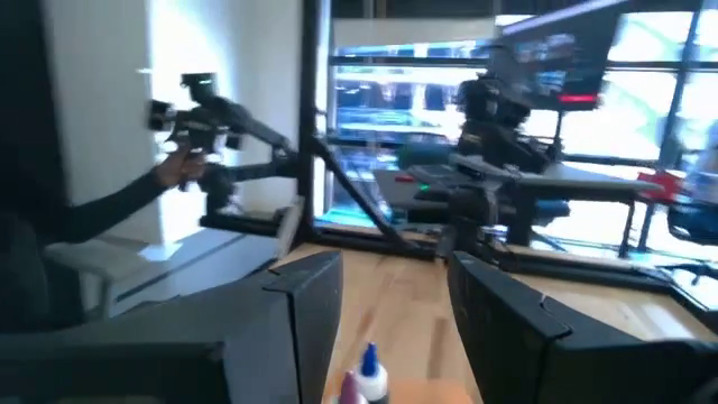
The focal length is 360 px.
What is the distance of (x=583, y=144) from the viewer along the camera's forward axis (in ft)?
11.013

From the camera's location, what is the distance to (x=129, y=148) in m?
2.477

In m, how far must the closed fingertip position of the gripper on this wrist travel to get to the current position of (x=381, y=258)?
0.657

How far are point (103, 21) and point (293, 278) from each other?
2981mm

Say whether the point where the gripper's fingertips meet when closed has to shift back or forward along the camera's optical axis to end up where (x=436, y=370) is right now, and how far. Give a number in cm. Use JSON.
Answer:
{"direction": "forward", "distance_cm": 31.6}

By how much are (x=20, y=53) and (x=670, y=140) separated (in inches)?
183.44

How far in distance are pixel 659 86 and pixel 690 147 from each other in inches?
23.37

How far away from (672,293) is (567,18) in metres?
0.863

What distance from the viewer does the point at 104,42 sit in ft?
7.599

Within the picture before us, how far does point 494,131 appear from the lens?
1.859 ft

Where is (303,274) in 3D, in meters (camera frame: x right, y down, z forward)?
(-0.015, 0.017, 0.086)

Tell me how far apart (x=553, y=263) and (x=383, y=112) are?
299.8 centimetres

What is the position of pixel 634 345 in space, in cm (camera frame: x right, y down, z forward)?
(3.2, 1.7, 4.3)

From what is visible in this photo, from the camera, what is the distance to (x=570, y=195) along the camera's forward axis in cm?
102.1

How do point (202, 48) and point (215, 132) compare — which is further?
point (202, 48)

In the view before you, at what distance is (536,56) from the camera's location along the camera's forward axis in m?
1.202

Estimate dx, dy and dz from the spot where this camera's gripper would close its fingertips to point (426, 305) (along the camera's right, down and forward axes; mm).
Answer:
(86, 145, 465)

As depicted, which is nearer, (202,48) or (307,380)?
(307,380)

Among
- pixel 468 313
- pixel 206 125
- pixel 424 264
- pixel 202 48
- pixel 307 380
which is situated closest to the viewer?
pixel 307 380

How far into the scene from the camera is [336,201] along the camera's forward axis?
0.839 m

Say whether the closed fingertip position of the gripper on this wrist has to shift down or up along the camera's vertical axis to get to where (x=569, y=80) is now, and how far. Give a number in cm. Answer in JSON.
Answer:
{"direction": "up", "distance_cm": 38.1}

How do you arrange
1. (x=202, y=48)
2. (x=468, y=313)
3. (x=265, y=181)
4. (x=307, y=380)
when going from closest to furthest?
(x=307, y=380) < (x=468, y=313) < (x=265, y=181) < (x=202, y=48)

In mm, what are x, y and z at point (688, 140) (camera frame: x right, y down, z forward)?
(2804, -532, 3132)

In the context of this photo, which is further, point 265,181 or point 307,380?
point 265,181

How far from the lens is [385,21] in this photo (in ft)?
10.973

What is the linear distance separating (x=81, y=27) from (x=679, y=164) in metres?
4.617

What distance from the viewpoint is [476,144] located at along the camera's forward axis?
0.582 meters
